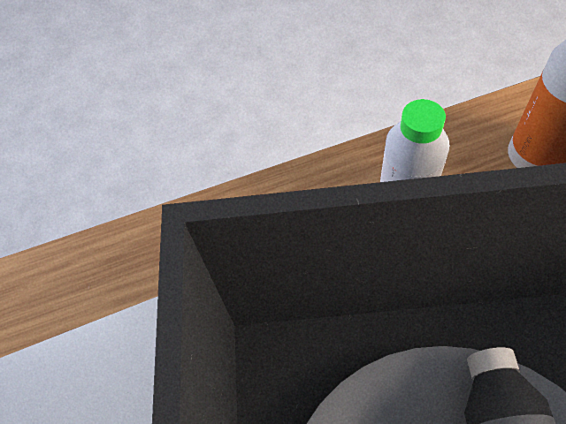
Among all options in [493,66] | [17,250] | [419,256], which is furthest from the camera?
[493,66]

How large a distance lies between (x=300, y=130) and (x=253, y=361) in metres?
0.949

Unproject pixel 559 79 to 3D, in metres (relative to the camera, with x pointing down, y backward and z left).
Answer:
(-0.094, -0.387, -0.196)

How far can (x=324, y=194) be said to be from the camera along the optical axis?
280mm

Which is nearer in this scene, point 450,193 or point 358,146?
point 450,193

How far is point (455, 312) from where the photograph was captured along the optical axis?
41.4 cm

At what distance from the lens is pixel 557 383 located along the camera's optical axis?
0.383 metres

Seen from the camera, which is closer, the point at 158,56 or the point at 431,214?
the point at 431,214

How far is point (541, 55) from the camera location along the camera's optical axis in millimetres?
1362

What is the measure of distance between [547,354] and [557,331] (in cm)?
2.0

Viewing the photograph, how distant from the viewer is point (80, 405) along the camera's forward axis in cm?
40.4

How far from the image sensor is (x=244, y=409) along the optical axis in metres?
0.391

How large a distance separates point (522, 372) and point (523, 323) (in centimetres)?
4.8

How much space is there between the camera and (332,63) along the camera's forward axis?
1.403 m

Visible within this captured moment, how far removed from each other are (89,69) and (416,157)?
127.9cm

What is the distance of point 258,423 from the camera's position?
0.385 metres

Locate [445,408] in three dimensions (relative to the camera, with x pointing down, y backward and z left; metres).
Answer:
(0.135, -0.374, -0.111)
